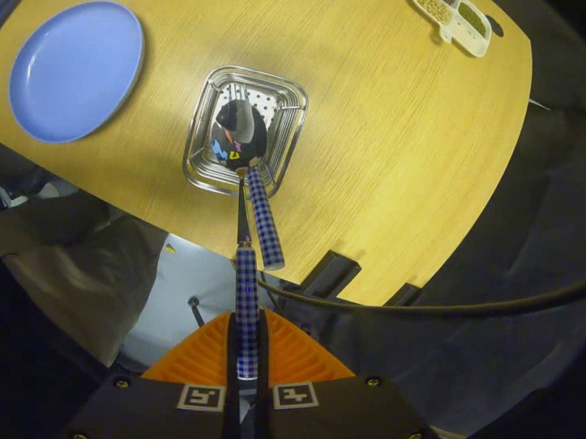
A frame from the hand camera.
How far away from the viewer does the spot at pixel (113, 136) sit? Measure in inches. About 9.4in from the camera.
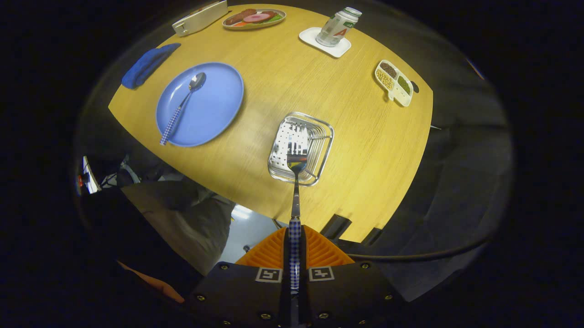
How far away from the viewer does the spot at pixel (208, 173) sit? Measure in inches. About 10.7in from the camera.
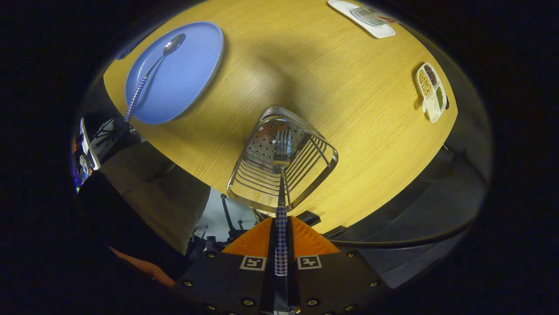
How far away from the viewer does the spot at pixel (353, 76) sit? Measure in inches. About 6.0in from the camera.
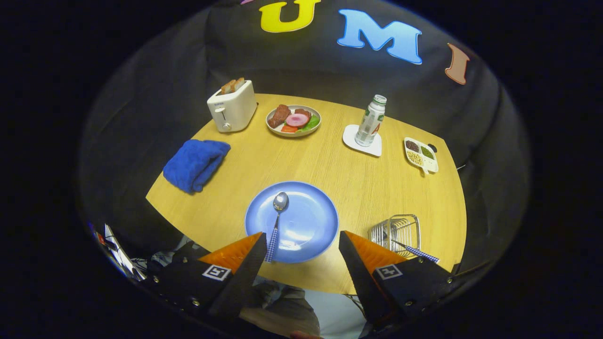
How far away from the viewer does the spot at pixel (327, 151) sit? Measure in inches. About 17.8in from the camera.
